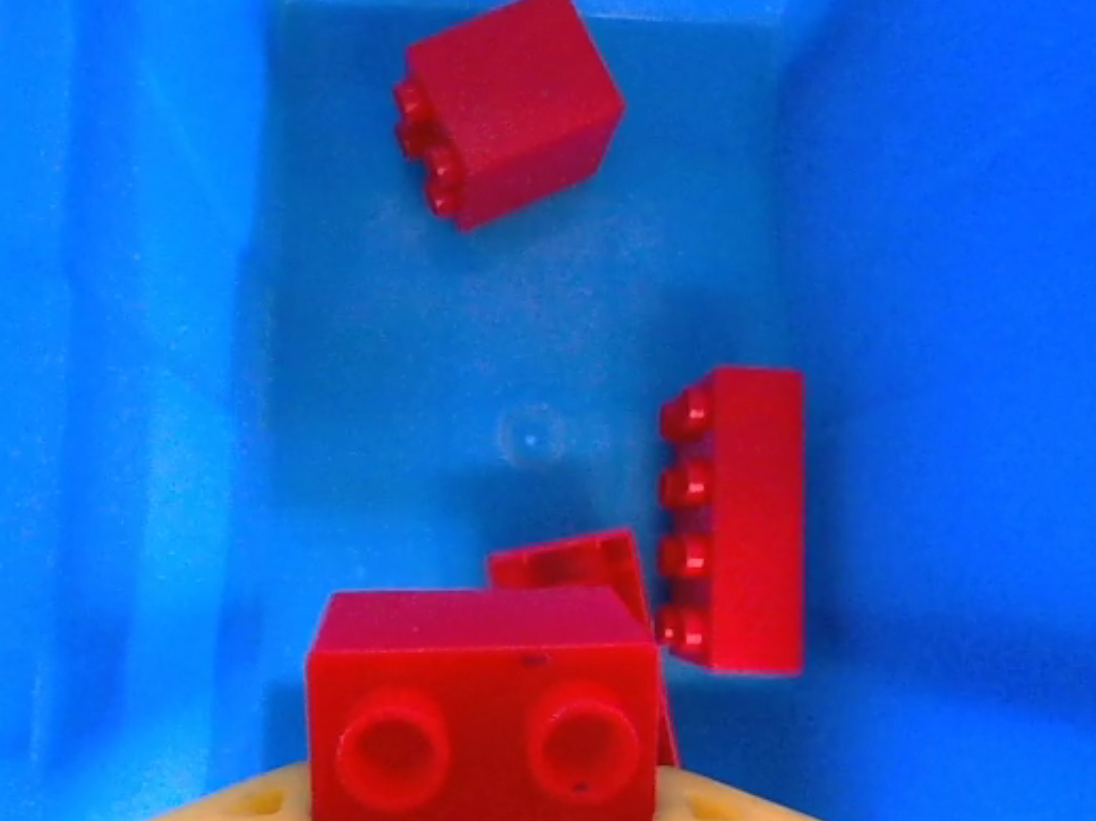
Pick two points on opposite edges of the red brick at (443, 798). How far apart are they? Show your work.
Real size ≈ 3.0 cm
Opposite edges: (314, 798), (653, 798)
Apparent size = 653 − 314 = 339 px
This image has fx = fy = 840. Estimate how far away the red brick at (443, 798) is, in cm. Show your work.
Depth = focal length × real size ÷ apparent size = 840 × 3.0 ÷ 339 = 7.4 cm
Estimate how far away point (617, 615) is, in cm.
8.1
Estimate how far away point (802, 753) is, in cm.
19.3
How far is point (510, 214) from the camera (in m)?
0.208
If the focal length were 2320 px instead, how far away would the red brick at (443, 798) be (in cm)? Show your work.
Depth = focal length × real size ÷ apparent size = 2320 × 3.0 ÷ 339 = 20.5 cm
